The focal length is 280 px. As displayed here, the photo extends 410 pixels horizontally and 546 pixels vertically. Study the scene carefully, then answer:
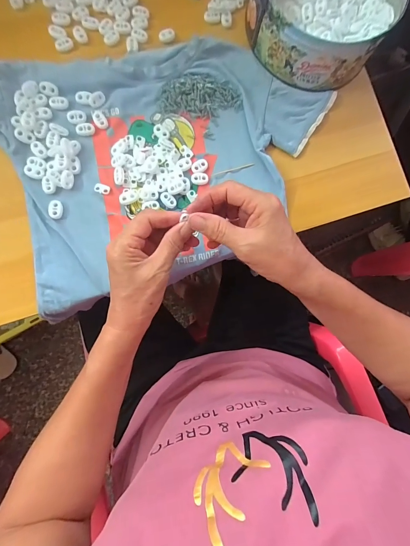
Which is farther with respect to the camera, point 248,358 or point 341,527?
point 248,358

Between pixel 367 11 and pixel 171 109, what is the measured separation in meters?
0.294

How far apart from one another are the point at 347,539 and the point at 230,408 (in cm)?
13.1

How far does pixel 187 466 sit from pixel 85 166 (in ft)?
1.127

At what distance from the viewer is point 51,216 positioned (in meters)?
0.339

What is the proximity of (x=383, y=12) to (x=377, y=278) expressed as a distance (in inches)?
27.70

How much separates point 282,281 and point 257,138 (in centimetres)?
21.6

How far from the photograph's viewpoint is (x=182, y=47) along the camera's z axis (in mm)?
372

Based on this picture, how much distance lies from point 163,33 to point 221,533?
1.718 feet

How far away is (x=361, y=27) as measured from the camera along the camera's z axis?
373 mm

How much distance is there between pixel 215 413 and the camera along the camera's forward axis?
10.62 inches

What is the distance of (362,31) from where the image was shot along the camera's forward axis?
37.3cm

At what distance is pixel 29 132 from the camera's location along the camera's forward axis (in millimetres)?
343

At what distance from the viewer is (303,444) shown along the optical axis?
0.203 metres

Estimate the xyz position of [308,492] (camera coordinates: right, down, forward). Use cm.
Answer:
(6.6, 14.0, 17.9)

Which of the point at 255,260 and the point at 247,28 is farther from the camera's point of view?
the point at 247,28

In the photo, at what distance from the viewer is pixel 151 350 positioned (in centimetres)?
49.1

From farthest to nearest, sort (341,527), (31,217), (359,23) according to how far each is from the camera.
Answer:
1. (359,23)
2. (31,217)
3. (341,527)

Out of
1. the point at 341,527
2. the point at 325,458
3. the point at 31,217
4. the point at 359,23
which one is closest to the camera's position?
the point at 341,527

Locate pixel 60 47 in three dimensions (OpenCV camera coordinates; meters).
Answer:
(-0.184, -0.288, 0.359)

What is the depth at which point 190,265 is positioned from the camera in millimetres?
362

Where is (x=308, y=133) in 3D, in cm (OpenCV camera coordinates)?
(14.4, -19.5, 39.3)

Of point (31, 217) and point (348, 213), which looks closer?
point (31, 217)
